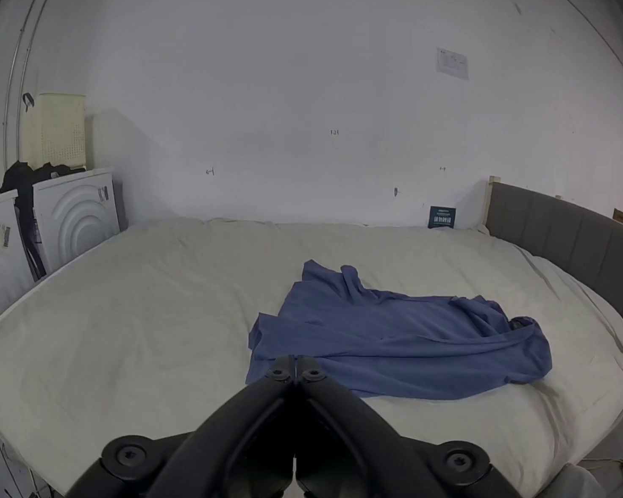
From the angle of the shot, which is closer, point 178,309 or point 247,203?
point 178,309

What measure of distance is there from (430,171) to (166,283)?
4.249 feet

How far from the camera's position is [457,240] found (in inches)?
39.13

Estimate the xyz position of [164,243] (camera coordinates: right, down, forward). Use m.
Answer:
(-0.562, -0.021, 0.812)

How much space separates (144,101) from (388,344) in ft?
5.225

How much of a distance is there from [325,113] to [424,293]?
0.942 m

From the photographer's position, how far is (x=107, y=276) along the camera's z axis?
1.799 feet

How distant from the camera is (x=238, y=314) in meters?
0.470

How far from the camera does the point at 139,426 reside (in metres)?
0.212

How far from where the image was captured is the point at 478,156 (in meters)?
1.125

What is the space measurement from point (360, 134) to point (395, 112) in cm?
22.9

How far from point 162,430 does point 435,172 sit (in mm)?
1448

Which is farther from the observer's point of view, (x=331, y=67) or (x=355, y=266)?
(x=331, y=67)

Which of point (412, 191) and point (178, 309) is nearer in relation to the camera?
point (178, 309)

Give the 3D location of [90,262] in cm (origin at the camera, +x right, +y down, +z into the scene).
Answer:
(-77.4, 4.8, 61.2)

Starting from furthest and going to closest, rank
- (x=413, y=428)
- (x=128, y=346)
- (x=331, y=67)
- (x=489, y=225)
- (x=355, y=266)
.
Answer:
(x=489, y=225)
(x=331, y=67)
(x=355, y=266)
(x=128, y=346)
(x=413, y=428)

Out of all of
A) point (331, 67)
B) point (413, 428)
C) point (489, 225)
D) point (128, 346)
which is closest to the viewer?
point (413, 428)

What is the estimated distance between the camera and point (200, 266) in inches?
25.98

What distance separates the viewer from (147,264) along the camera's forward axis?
63.9 cm

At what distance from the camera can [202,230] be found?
3.266ft

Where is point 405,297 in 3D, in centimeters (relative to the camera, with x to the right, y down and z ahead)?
(22.8, 11.7, 54.9)

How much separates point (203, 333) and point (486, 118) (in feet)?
5.461

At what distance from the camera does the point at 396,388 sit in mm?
320
